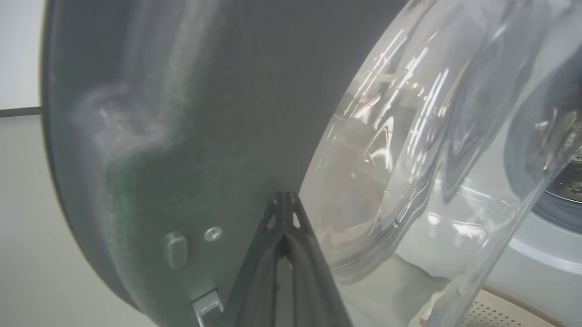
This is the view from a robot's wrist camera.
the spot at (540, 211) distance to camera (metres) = 0.383
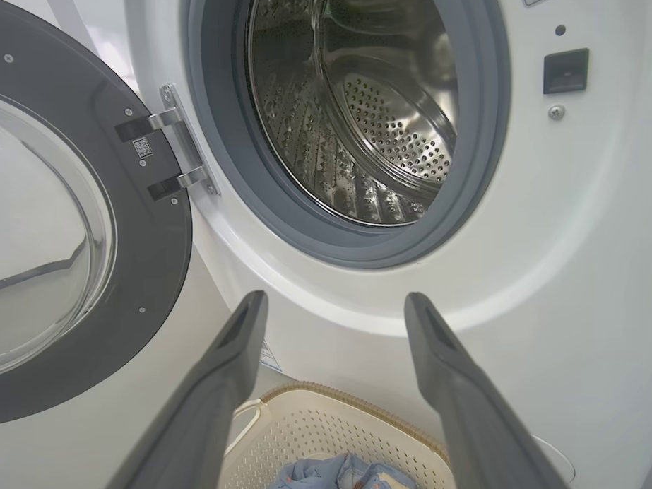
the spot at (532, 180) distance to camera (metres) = 0.245
